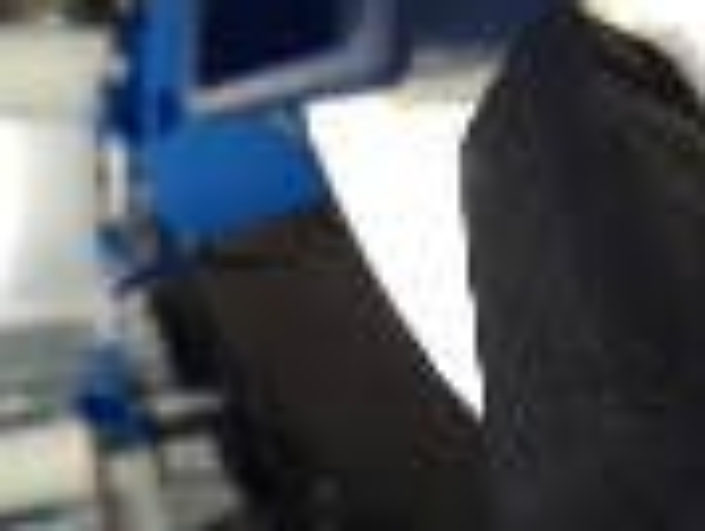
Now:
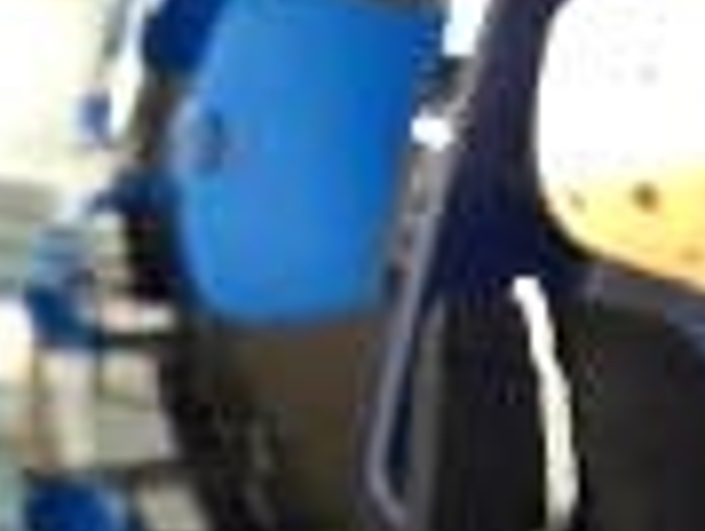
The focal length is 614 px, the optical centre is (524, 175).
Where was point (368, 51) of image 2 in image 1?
out of view
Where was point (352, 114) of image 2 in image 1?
hidden
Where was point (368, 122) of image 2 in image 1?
hidden
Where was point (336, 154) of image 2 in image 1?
hidden
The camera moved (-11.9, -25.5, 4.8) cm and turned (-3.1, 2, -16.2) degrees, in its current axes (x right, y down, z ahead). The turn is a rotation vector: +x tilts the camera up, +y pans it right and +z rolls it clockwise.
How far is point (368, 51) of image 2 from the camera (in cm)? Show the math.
In image 1: out of view, so can't triangulate
Depth by eye ≈ 72.9 cm
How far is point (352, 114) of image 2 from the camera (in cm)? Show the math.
In image 1: hidden, so can't triangulate
Depth by eye ≈ 70.7 cm
